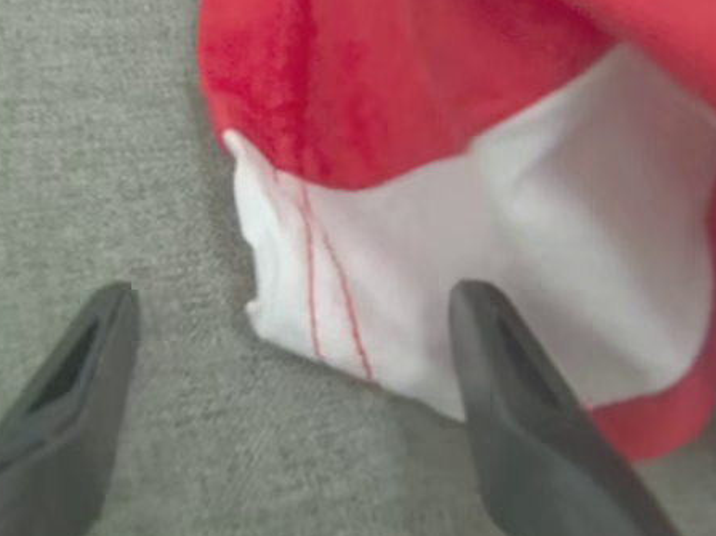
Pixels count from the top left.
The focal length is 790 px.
I'd like the distance from the camera to the spot at (654,424). -> The picture puts the spot at (654,424) at a depth of 101 millimeters.
I'd like the distance from the camera to the spot at (79,524). -> The picture puts the spot at (79,524) at a depth of 81 millimeters.
I'd like the distance from the camera to the spot at (316,384). -> The picture puts the spot at (316,384) at a depth of 105 millimeters.
I'd like the distance from the camera to the spot at (47,149). -> The picture puts the spot at (47,149) at a depth of 109 millimeters.
I'd like the distance from the camera to the spot at (151,183). -> The picture puts the spot at (151,183) at a depth of 111 millimeters.
I'd like the distance from the camera to the spot at (394,493). -> The picture puts the spot at (394,493) at a depth of 102 millimeters.
